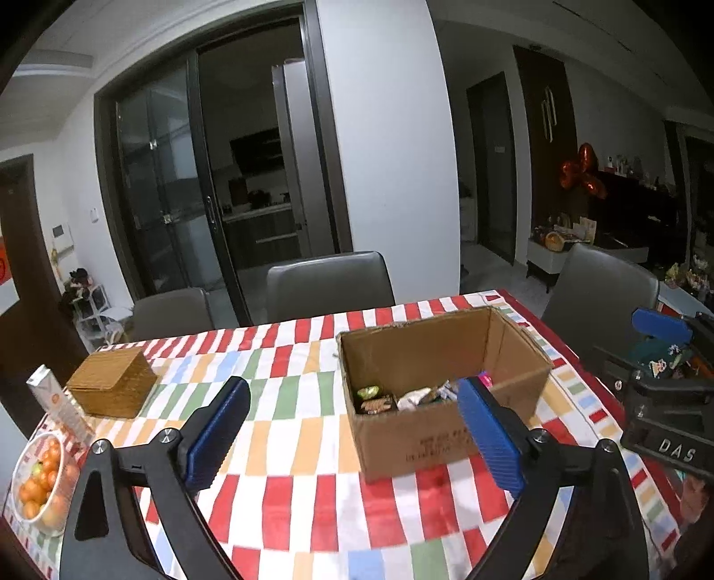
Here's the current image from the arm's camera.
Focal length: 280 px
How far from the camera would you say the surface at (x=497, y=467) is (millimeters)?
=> Looks like 72 mm.
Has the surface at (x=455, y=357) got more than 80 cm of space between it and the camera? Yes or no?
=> no
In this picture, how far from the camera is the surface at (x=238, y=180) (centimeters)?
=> 312.1 cm, roughly.
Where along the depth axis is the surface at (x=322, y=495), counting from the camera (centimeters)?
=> Roughly 29.3 cm.
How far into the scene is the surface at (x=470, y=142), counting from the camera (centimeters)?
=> Looks like 286.8 cm.
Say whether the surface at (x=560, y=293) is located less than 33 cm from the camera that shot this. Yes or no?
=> no
